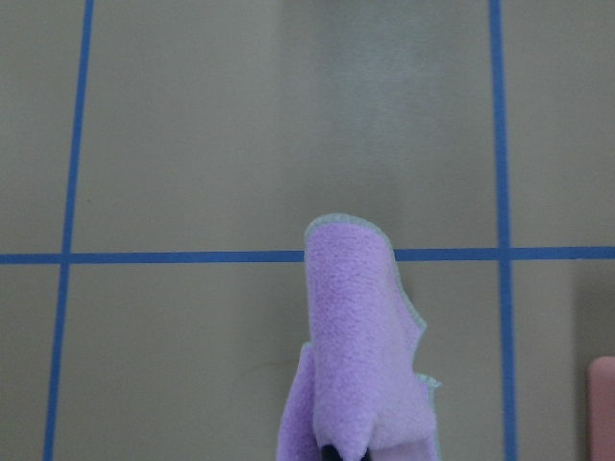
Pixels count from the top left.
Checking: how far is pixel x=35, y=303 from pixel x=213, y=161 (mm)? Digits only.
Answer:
222
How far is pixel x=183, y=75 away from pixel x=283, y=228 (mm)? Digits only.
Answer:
184
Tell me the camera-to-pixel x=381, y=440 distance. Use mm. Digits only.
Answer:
172
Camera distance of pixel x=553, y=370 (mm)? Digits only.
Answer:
347
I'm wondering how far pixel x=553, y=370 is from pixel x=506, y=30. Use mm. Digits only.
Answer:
288
